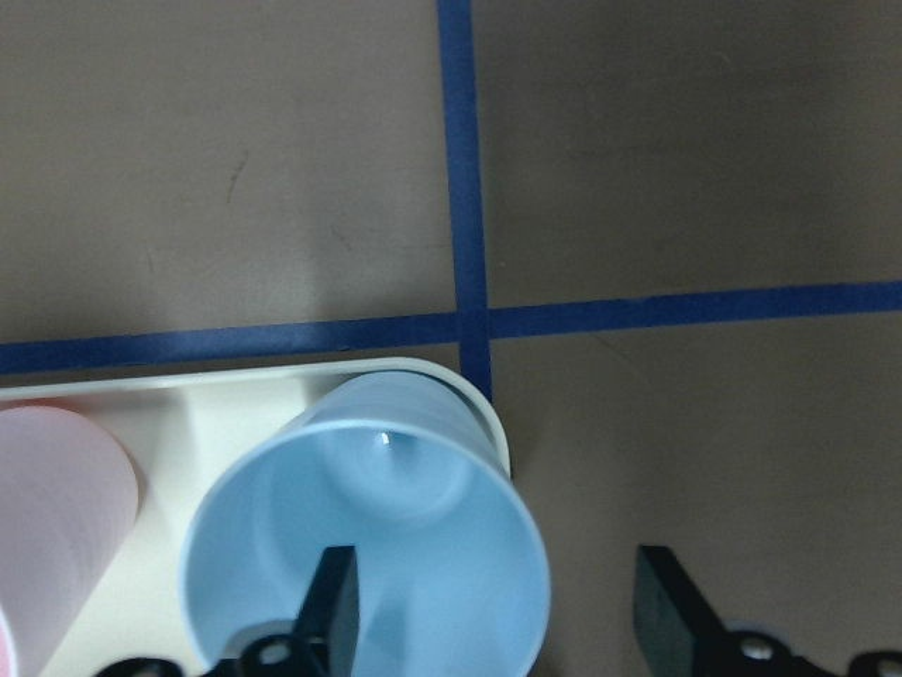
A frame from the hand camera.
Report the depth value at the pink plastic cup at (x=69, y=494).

Approximately 0.173 m

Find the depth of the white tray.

Approximately 0.213 m

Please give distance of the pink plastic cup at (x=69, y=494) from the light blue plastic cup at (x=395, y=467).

Approximately 0.093 m

